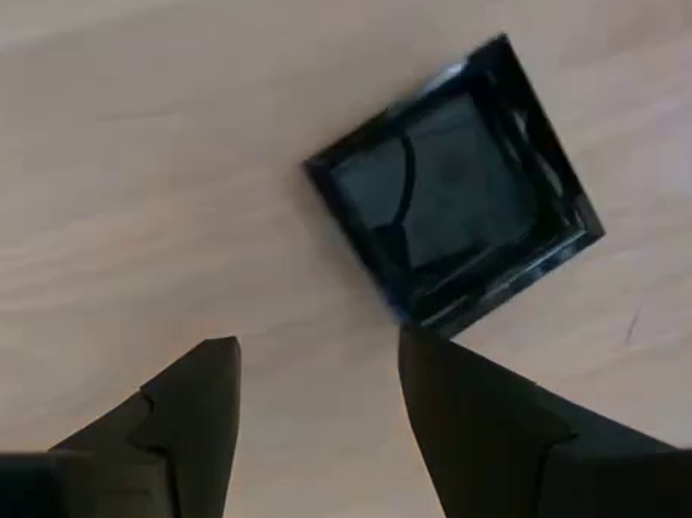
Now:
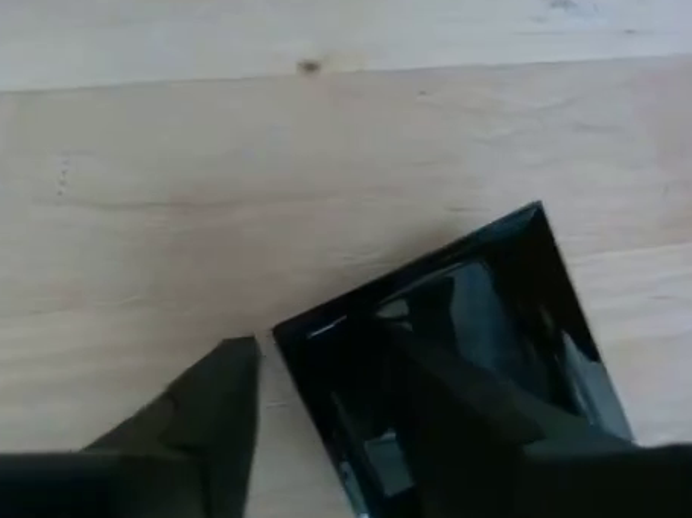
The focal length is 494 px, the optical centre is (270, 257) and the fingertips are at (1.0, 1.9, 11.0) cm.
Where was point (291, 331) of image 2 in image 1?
[319, 165]
